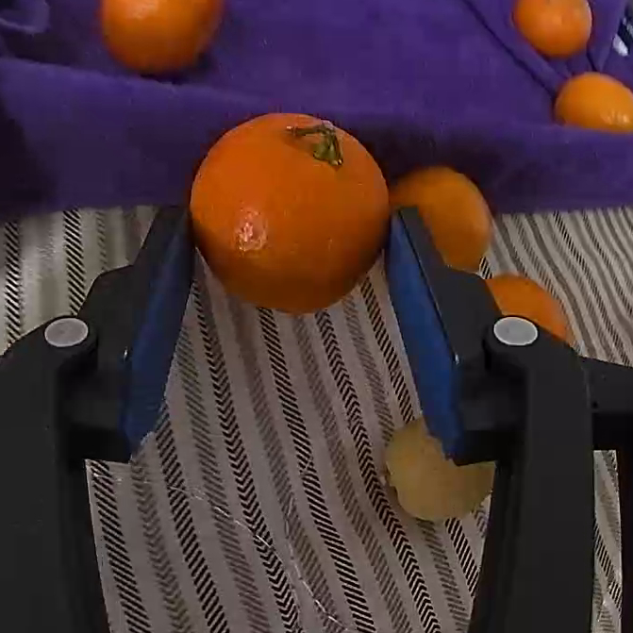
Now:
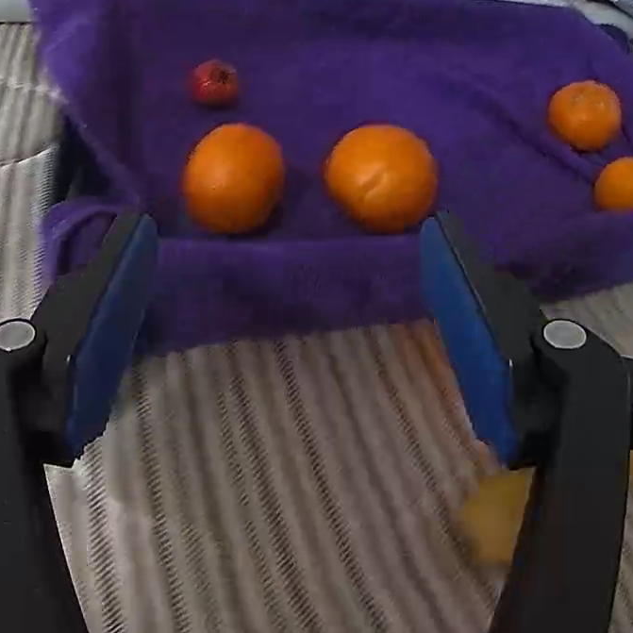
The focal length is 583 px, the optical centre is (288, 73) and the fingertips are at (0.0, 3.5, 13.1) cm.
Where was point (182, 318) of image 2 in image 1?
[74, 169]
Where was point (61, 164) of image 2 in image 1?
out of view
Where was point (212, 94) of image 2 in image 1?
out of view
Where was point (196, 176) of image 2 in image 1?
[117, 0]
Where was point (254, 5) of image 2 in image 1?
out of view
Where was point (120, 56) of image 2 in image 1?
out of view
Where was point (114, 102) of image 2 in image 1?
out of view
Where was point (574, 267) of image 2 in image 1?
[526, 179]
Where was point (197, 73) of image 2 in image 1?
out of view
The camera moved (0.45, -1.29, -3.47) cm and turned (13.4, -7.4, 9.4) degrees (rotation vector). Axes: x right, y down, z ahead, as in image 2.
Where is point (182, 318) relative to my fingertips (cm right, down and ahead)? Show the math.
Same point in image 1: (74, 169)
Lens distortion: too large to triangulate
Depth ≈ 16.5 cm
Right of the camera ≈ -3.2 cm
Down from the camera ≈ 7.5 cm
From the fingertips = (right, down, depth) - fingertips = (-3.2, 7.5, 16.5) - (0.0, 3.5, 13.1) = (-3.2, 4.0, 3.4) cm
Is that point where the fingertips would close? no
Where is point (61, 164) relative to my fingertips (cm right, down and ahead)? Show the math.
Same point in image 1: out of view, so can't triangulate
Depth ≈ 18.5 cm
Right of the camera ≈ -7.7 cm
Down from the camera ≈ 3.1 cm
From the fingertips = (right, down, depth) - fingertips = (-7.7, 3.1, 18.5) - (0.0, 3.5, 13.1) = (-7.7, -0.4, 5.4) cm
Is that point where the fingertips would close? no
